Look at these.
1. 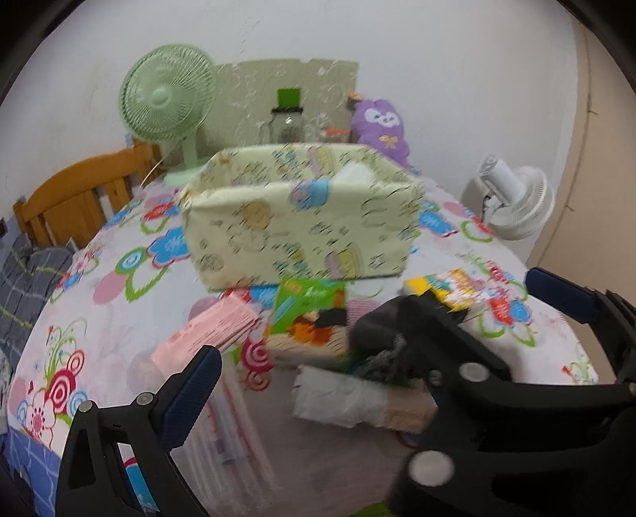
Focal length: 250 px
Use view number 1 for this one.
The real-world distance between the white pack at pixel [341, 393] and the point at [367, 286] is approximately 11.8cm.
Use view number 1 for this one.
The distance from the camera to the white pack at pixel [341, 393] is 13.5cm.
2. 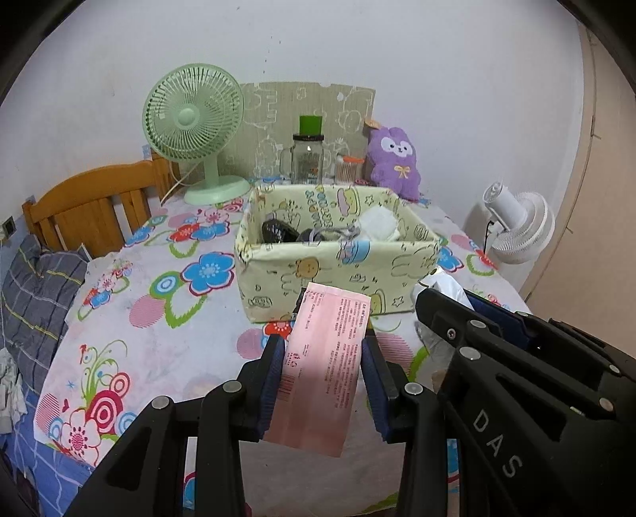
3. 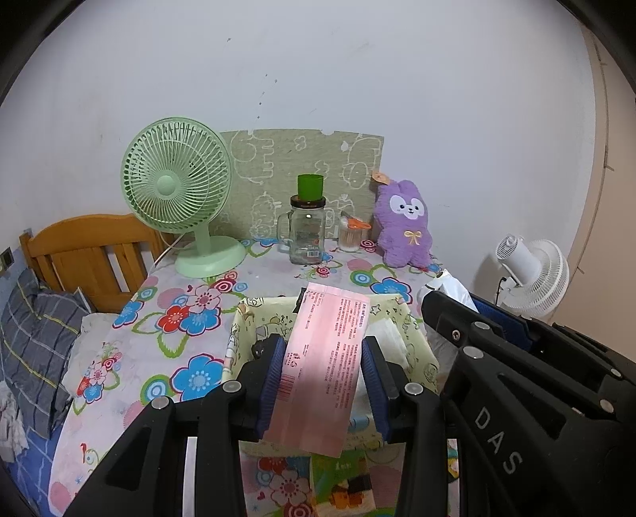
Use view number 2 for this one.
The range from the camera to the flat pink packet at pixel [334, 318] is 13.1cm.
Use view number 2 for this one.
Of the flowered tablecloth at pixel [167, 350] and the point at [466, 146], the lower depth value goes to the flowered tablecloth at pixel [167, 350].
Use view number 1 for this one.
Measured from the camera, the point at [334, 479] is 10.7cm away.
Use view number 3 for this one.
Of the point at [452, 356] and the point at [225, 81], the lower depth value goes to the point at [452, 356].
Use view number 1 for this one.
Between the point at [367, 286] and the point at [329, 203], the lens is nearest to the point at [329, 203].
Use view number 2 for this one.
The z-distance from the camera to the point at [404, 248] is 21.1cm.
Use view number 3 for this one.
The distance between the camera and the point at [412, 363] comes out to 23.4cm.
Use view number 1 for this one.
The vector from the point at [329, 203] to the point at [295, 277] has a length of 7.5cm.
